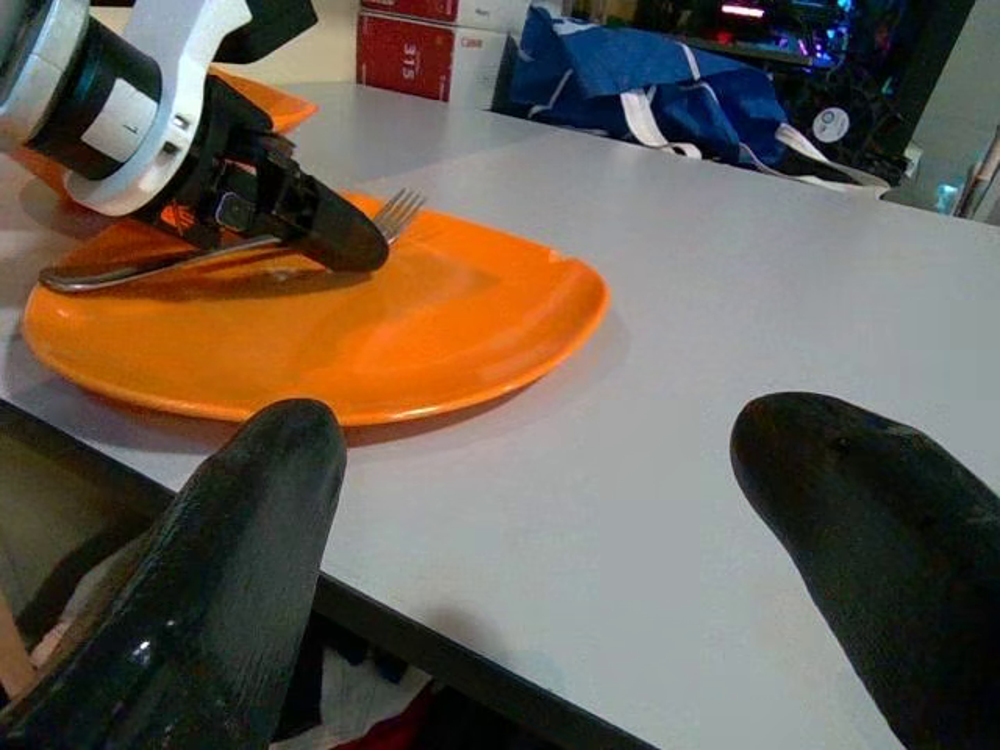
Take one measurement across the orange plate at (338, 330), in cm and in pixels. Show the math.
Actual size ≈ 20.8 cm
Edge pixels: (72, 381), (603, 280)
Size in pixels = √((603 − 72)² + (381 − 280)²) = 541 px
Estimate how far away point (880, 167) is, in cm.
96.2
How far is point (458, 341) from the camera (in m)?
0.259
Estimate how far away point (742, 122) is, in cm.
85.0
